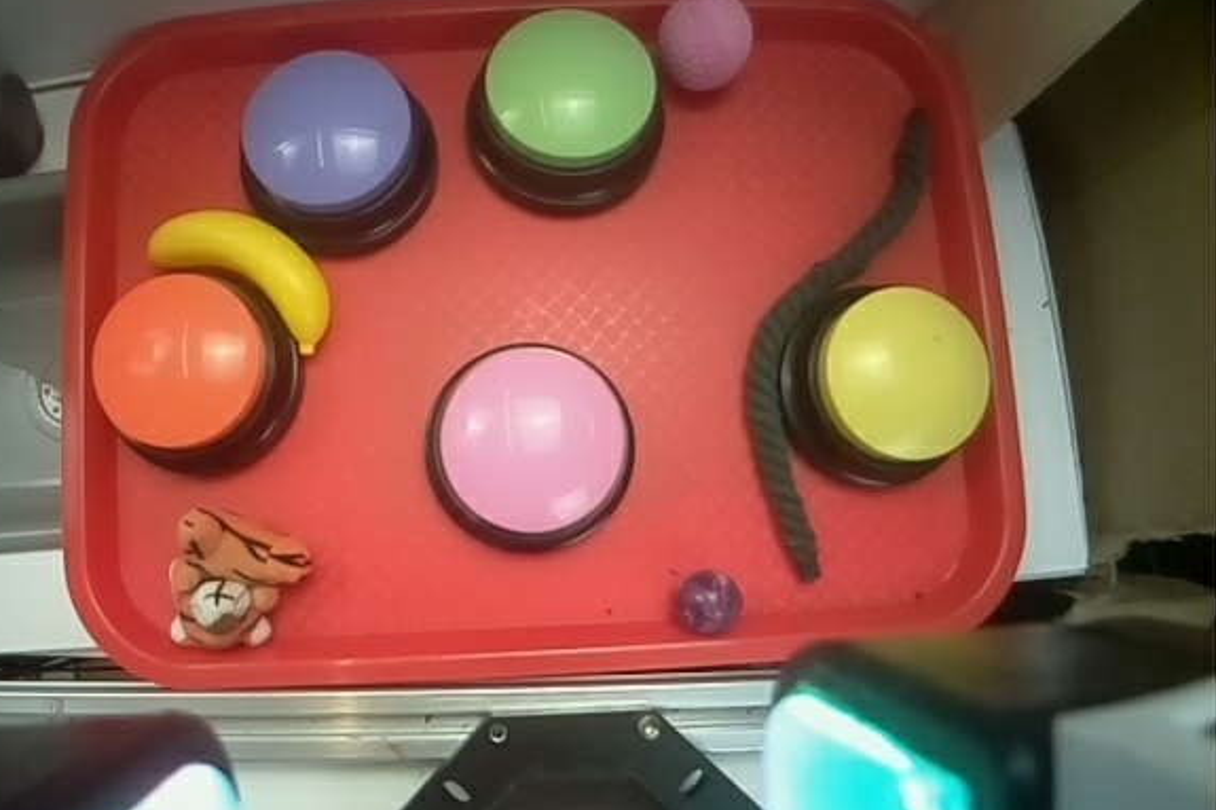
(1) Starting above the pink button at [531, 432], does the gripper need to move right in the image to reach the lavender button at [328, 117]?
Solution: no
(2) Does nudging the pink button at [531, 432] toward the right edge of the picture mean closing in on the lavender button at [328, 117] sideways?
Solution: no
